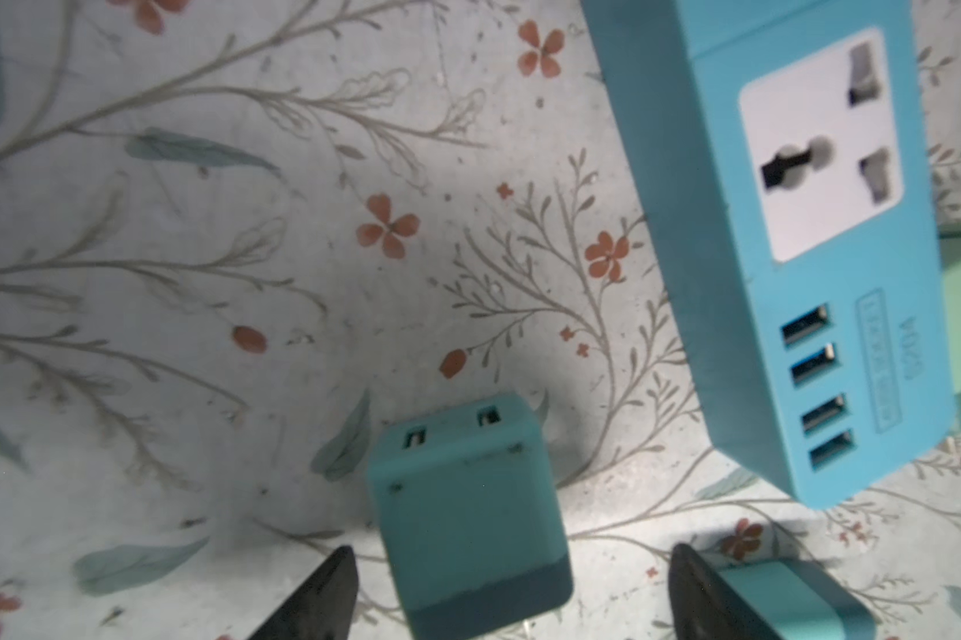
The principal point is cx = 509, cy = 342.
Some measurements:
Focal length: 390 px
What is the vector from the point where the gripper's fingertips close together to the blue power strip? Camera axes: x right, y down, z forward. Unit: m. (0.061, -0.072, -0.012)
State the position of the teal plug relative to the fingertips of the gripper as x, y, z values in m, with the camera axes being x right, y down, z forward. (-0.009, -0.013, -0.007)
